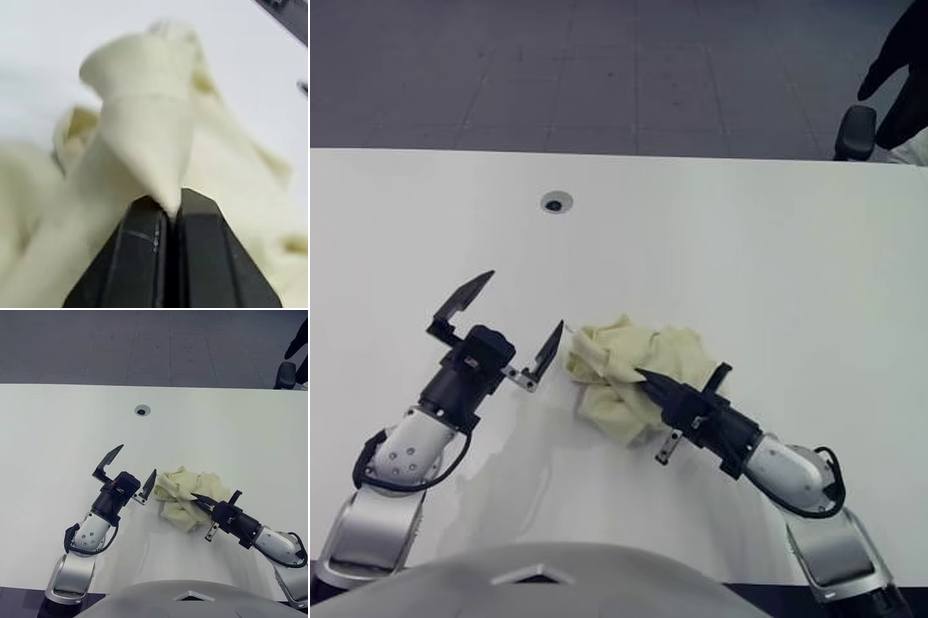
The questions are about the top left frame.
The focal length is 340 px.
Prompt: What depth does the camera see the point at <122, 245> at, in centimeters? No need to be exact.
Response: 7 cm

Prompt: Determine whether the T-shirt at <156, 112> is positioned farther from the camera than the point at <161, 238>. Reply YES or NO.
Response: YES

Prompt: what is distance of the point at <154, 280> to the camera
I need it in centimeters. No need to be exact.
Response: 6 cm

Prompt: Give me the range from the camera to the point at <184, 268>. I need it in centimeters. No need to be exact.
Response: 6 cm

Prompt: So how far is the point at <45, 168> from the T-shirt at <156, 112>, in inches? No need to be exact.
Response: 3 in

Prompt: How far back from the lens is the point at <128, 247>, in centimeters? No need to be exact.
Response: 7 cm

